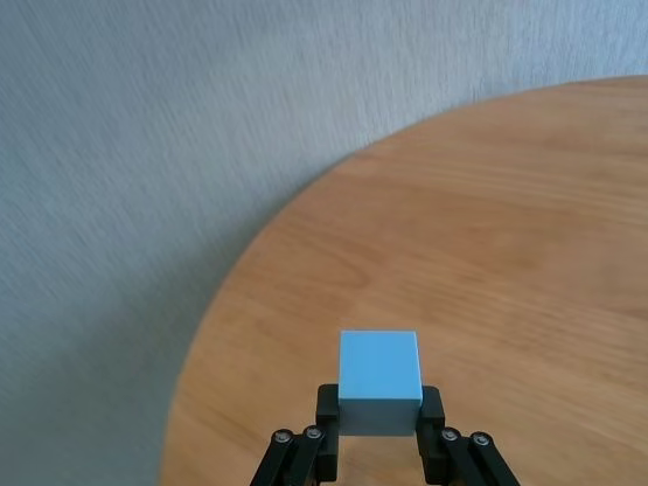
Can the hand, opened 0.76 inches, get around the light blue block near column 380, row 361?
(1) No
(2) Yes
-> 1
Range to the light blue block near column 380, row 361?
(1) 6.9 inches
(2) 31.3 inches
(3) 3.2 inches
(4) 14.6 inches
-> 1
